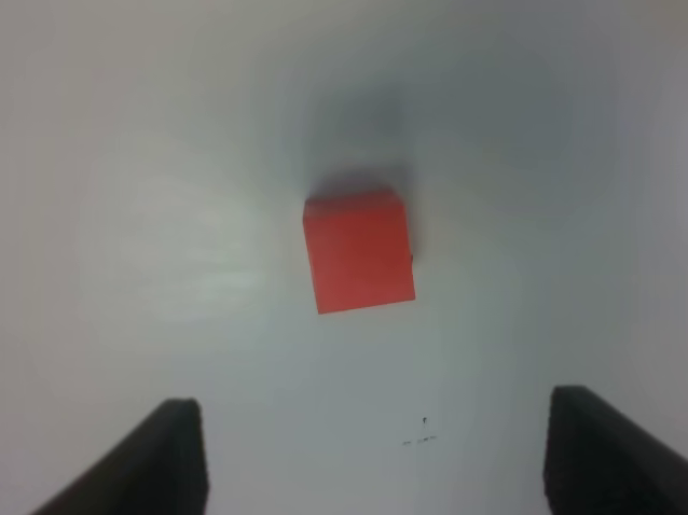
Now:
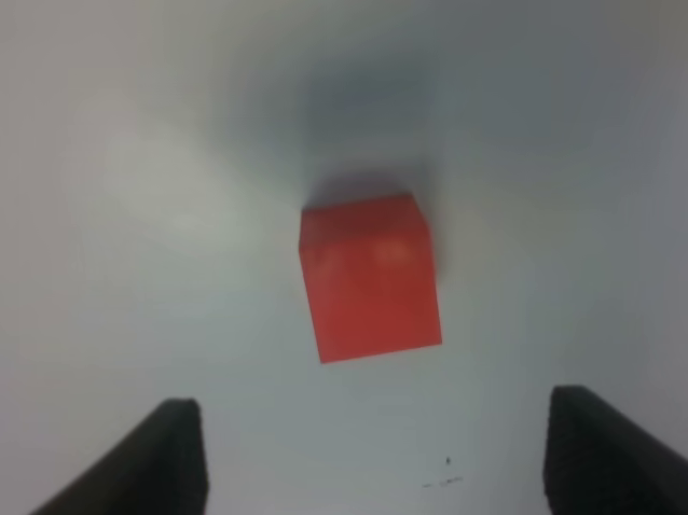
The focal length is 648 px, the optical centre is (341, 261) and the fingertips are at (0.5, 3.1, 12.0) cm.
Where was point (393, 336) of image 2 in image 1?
[376, 292]
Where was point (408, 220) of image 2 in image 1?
[389, 203]
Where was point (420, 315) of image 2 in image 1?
[397, 275]
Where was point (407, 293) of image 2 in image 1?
[387, 257]
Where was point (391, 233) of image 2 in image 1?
[376, 211]
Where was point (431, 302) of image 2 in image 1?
[407, 266]
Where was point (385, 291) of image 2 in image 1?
[370, 255]
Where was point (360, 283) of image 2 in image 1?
[351, 249]
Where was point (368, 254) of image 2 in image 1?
[357, 225]
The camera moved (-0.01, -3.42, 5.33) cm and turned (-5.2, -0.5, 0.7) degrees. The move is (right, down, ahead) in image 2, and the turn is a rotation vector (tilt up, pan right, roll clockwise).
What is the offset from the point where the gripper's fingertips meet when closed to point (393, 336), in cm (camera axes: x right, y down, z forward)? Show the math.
Match in image 1: (376, 292)
Lens distortion: small
Corrected for the turn = (376, 292) rotated by (5.2, 0.5, -0.7) degrees = (382, 233)
Shift in y = 233 - 336 = -103 px
Pixels from centre = 233 - 261 = -28 px
Depth = (focal length * move down - pixels from centre * move ahead) / shift = (648 * (-3.42) - (-28) * 5.33) / (-103) = (-2216.16 - (-149.24)) / (-103) = -2066.92 / (-103) = 20.1 cm
Right of the camera = (x - centre x) * depth / focal length = (393 - 341) * 20.1 / 648 = 1.6 cm
Down from the camera = (y - centre y) * depth / focal length = (336 - 261) * 20.1 / 648 = 2.3 cm
Offset = (right, down, depth) - fingertips = (1.6, 2.3, 20.1) - (0.5, 3.1, 12.0) = (1.1, -0.8, 8.1) cm
Is that point where the fingertips would close? no
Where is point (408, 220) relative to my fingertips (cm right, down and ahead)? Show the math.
Match in image 1: (389, 203)
Lens distortion: small
Corrected for the turn = (389, 203) rotated by (5.2, 0.5, -0.7) degrees = (394, 142)
Shift in y = 142 - 220 = -78 px
Pixels from centre = 142 - 261 = -119 px
Depth = (focal length * move down - pixels from centre * move ahead) / shift = (648 * (-3.42) - (-119) * 5.33) / (-78) = (-2216.16 - (-634.27)) / (-78) = -1581.89 / (-78) = 20.3 cm
Right of the camera = (x - centre x) * depth / focal length = (408 - 341) * 20.3 / 648 = 2.1 cm
Down from the camera = (y - centre y) * depth / focal length = (220 - 261) * 20.3 / 648 = -1.3 cm
Offset = (right, down, depth) - fingertips = (2.1, -1.3, 20.3) - (0.5, 3.1, 12.0) = (1.6, -4.4, 8.3) cm
Is that point where the fingertips would close? no
